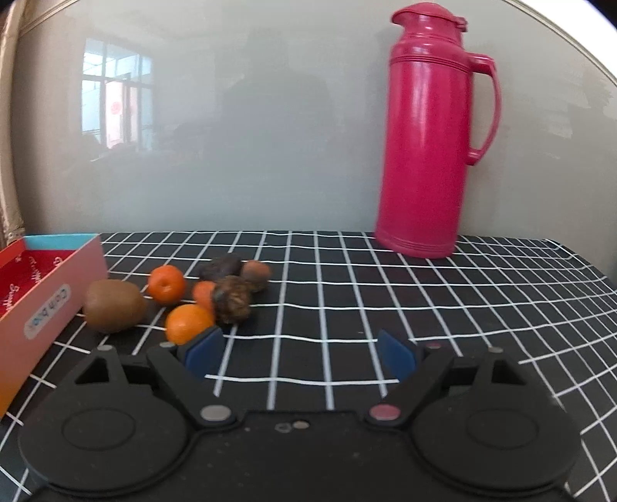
Check if the kiwi @ x=114, y=305 is closer to camera than the white grid @ x=386, y=294.
(a) Yes (b) No
a
i need the depth for the tangerine @ x=189, y=323
(a) 0.39 meters (b) 0.19 meters (c) 0.77 meters (d) 1.54 meters
b
Now find how far the kiwi @ x=114, y=305 is from the tall pink thermos @ x=428, y=147.
(a) 0.39 meters (b) 0.89 meters (c) 0.59 meters (d) 1.35 meters
a
So how far is the white grid @ x=386, y=294 from pixel x=222, y=77?
(a) 0.22 meters (b) 0.40 meters
b
What distance is the tall pink thermos @ x=428, y=147 from the camera at?
(a) 0.70 meters (b) 0.33 meters (c) 3.23 meters (d) 1.50 meters
b
Depth reading at pixel x=400, y=159?
(a) 0.20 meters (b) 0.12 meters (c) 0.35 meters (d) 0.62 meters
c
Any idea how far the tangerine @ x=189, y=323 is from pixel x=364, y=383?
(a) 0.06 meters (b) 0.13 meters (c) 0.03 meters (d) 0.01 meters
b
What's the z-distance of pixel x=364, y=383 from the camera?
(a) 0.12 meters (b) 0.19 meters
b
